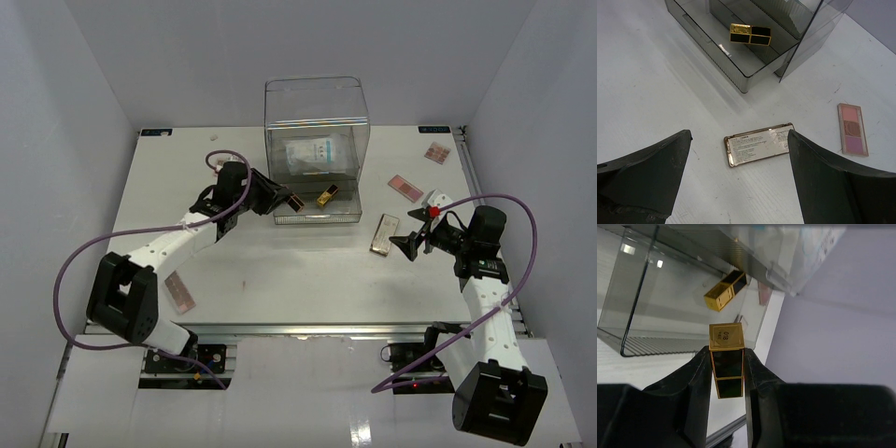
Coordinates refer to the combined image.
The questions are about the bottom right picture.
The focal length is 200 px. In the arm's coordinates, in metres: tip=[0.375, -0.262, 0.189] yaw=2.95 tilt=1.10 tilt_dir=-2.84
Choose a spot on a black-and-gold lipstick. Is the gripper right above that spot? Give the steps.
Black-and-gold lipstick: at (726, 338)
Where the gripper would land: (610, 312)
Error right in the image ≈ -0.010 m (measured in the arm's xy plane; from this camera angle, the point appears right of the landing spot)
Error up in the image ≈ 0.018 m (measured in the arm's xy plane; from this camera angle, the point appears below the landing spot)
Image right, in the arm's axes = (cos(yaw), sin(yaw)) = (cos(2.95), sin(2.95)) = (-0.982, 0.190)
Image up, in the arm's axes = (-sin(yaw), cos(yaw)) = (-0.190, -0.982)
Move = error right × image right + error up × image up = -0.010 × (-0.982, 0.190) + 0.018 × (-0.190, -0.982) = (0.006, -0.020) m
New position = tip + move = (0.375, -0.262) + (0.006, -0.020) = (0.381, -0.282) m
Length of the move = √(0.006² + (-0.020)²) = 0.021 m
Lined up (within 0.02 m)? 0.021 ≥ 0.02, so no
